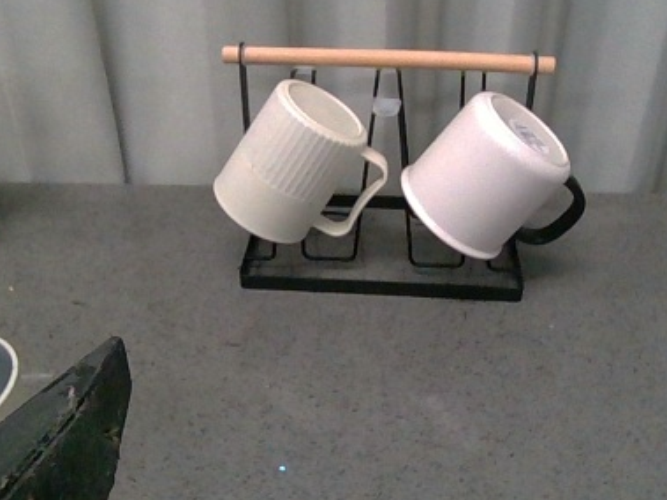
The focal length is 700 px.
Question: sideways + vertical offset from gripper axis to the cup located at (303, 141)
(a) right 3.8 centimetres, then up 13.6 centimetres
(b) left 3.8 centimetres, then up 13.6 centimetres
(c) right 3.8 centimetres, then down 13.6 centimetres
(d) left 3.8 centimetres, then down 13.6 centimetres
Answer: (d)

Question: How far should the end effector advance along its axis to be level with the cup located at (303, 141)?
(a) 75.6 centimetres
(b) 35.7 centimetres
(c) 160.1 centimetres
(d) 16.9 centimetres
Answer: (b)

